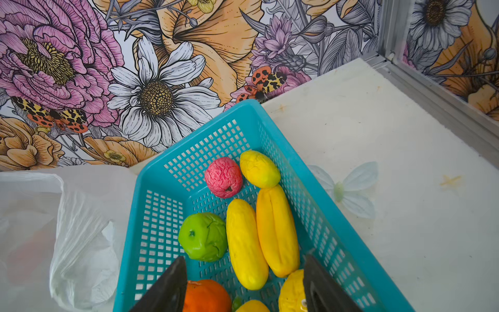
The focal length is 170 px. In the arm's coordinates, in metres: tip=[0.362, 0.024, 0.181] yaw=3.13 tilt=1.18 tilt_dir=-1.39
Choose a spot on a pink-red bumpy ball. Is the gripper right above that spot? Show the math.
Pink-red bumpy ball: pixel (224, 177)
Going straight down, the gripper lands at: (294, 286)
Offset right in the image ~ -0.090 m
Offset up in the image ~ 0.143 m
Image right, in the arm's axes = (cos(yaw), sin(yaw)) = (cos(3.13), sin(3.13)) = (-1.000, 0.012)
Image up, in the arm's axes = (-sin(yaw), cos(yaw)) = (-0.012, -1.000)
Move = offset right * image right + offset up * image up = -0.090 * (-1.000, 0.012) + 0.143 * (-0.012, -1.000) = (0.088, -0.144) m
New position = tip + move = (0.362, 0.024) + (0.088, -0.144) = (0.450, -0.120) m
Length of the move = sqrt(0.088**2 + (-0.144)**2) = 0.169 m
Lined up (within 0.02 m)? 0.169 >= 0.02, so no
